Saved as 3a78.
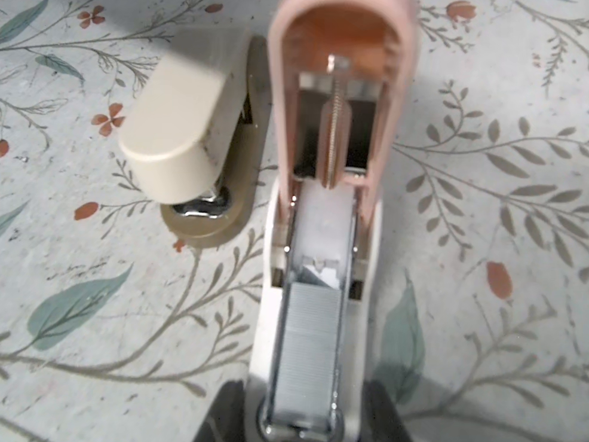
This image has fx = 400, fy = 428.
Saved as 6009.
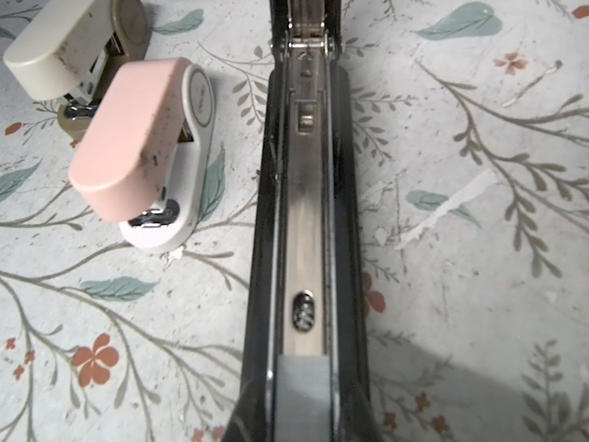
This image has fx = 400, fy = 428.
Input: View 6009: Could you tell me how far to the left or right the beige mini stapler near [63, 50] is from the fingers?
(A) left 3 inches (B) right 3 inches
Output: A
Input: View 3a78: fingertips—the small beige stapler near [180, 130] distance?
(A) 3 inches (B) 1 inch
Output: A
